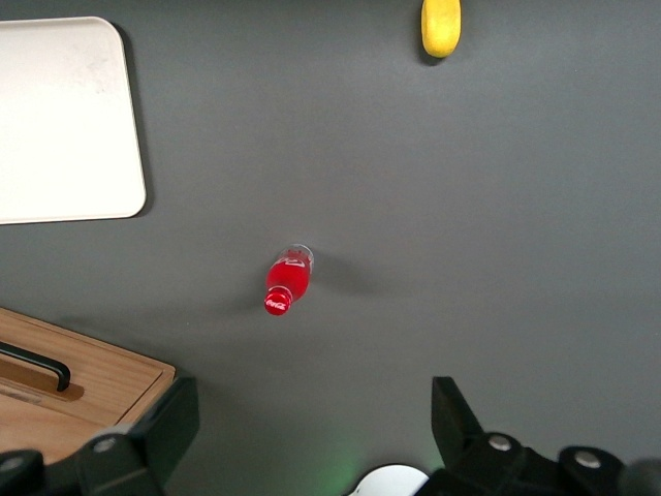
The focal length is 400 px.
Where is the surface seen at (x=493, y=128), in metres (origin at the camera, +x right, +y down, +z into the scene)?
(0.226, -0.172, 0.568)

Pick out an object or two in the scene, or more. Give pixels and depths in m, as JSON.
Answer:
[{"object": "cabinet", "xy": [93, 388], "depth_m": 0.538}]

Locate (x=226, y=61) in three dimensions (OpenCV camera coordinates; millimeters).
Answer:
(-150, -260, 548)

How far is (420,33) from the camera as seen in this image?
21.27 inches

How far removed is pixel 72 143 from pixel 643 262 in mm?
878

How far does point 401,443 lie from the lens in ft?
2.21

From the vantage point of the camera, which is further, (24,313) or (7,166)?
(24,313)

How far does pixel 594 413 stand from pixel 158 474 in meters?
0.77

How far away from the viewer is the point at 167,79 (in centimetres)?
55.3

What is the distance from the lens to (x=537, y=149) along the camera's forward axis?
0.57m

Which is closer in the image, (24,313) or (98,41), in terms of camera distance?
(98,41)

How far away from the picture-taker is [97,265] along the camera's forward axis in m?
0.61

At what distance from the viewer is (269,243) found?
0.60m

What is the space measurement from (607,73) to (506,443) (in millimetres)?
642

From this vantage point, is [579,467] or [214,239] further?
[214,239]

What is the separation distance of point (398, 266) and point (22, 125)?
58.4cm

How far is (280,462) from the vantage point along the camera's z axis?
0.68m

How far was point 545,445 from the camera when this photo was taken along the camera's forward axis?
0.68m
